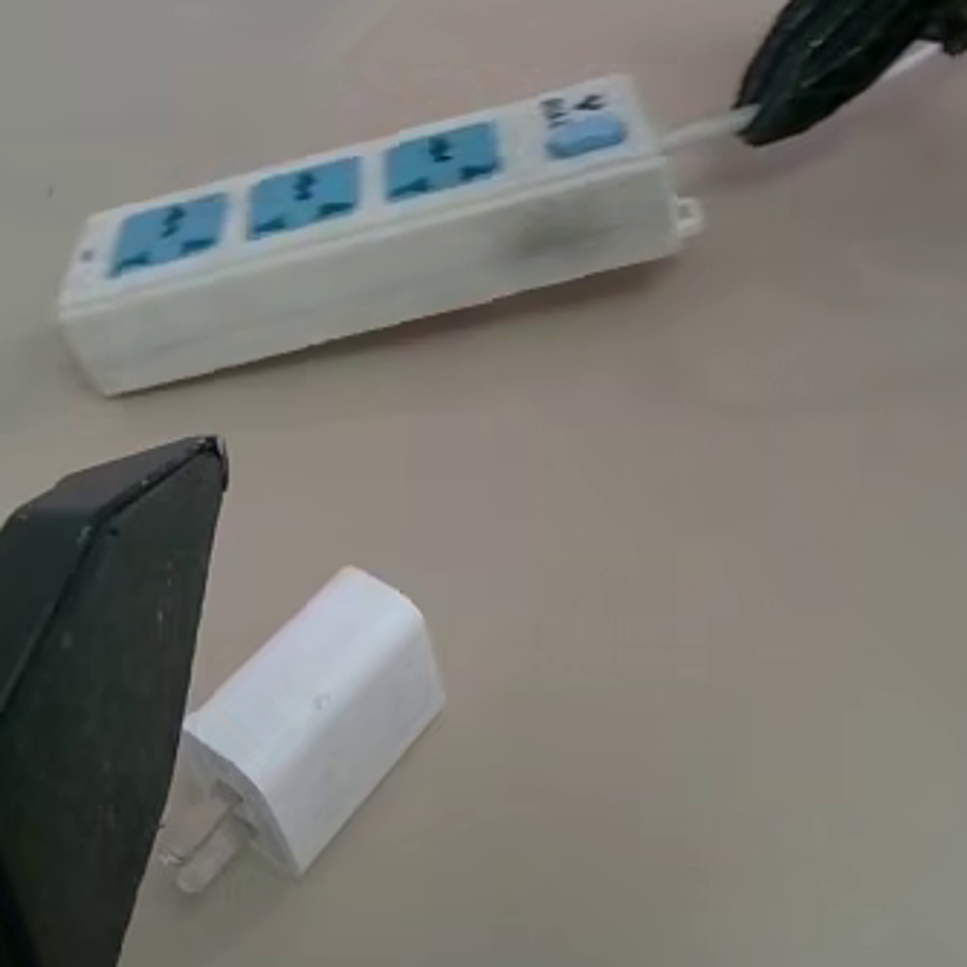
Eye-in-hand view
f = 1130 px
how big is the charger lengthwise 0.068 m
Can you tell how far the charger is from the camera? 0.206 m
